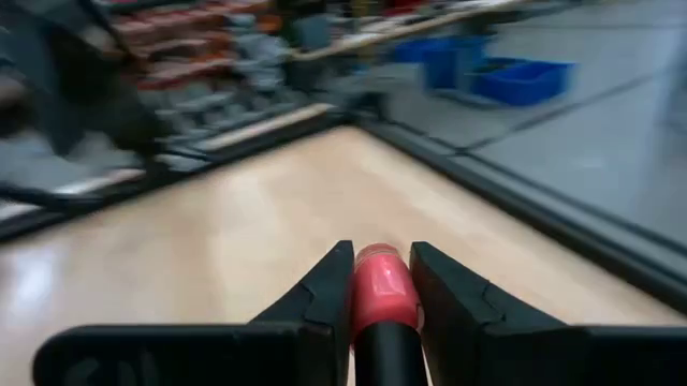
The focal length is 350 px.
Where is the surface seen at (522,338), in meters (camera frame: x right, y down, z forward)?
(0.024, 0.020, 0.047)

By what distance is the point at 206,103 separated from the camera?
7.105 feet

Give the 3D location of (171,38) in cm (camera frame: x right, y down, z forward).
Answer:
(-99.0, -89.7, 195.3)

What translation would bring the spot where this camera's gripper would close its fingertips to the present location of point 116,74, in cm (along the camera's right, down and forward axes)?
(-16.5, -10.0, 12.2)

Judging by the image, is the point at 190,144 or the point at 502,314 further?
the point at 190,144

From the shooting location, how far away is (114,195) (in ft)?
1.891

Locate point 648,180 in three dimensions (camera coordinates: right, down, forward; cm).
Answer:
(151.7, -7.4, 171.0)

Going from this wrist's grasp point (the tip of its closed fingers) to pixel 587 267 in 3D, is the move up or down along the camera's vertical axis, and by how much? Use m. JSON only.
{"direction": "down", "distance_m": 0.043}

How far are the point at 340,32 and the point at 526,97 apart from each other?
5.151ft

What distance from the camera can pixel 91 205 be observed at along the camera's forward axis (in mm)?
565

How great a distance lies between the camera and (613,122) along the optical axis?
227.6 centimetres

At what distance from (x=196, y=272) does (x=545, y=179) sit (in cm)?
197.3

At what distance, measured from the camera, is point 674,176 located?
5.556 ft

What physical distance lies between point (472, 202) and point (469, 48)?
3022 millimetres

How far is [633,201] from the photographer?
1605mm

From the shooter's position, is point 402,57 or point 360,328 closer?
point 360,328

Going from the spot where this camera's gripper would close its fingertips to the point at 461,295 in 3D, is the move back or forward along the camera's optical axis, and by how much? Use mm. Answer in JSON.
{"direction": "back", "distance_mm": 41}

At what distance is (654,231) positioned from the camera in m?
1.425

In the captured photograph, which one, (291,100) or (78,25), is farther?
(291,100)

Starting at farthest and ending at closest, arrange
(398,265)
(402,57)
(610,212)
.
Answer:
(402,57), (610,212), (398,265)

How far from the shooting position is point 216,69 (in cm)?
207.6

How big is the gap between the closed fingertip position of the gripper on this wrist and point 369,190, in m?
0.366

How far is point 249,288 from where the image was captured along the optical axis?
0.352 metres

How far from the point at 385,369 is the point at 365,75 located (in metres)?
4.318

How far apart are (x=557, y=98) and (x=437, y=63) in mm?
1087

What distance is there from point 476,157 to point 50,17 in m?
2.314

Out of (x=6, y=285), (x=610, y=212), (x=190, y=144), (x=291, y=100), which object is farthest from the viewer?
(x=291, y=100)
